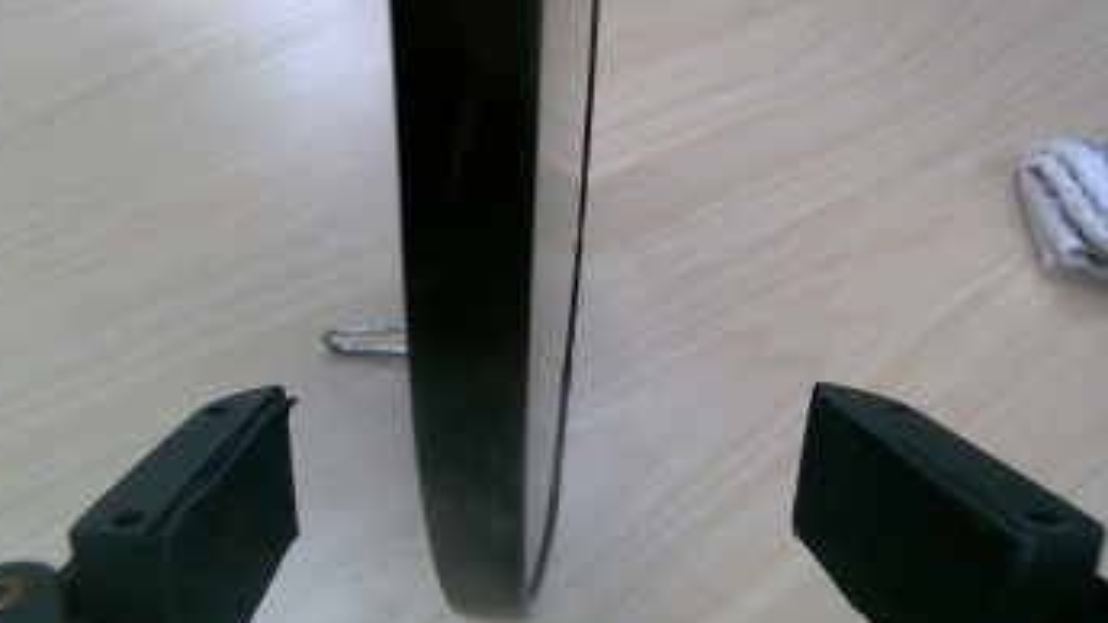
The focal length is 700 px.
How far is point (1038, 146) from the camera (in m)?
0.311
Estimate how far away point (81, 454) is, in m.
0.221
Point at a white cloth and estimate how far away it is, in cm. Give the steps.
Location: (1087, 181)
Opposite edges: (1088, 142), (1088, 277)
Apparent size = 277 - 142 = 135 px
Actual size ~ 5.8 cm
Depth = focal length * actual size / apparent size = 700 * 5.8 / 135 = 30.1 cm
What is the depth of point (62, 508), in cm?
21.2
